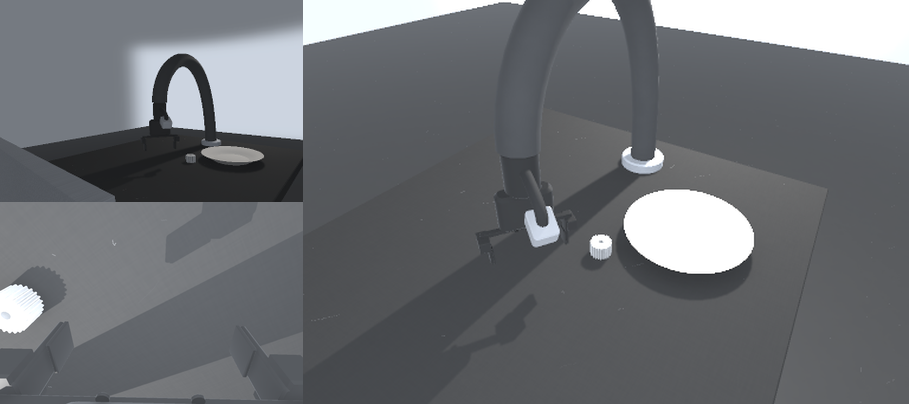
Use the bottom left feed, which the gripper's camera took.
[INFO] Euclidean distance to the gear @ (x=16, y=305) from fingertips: 4 inches
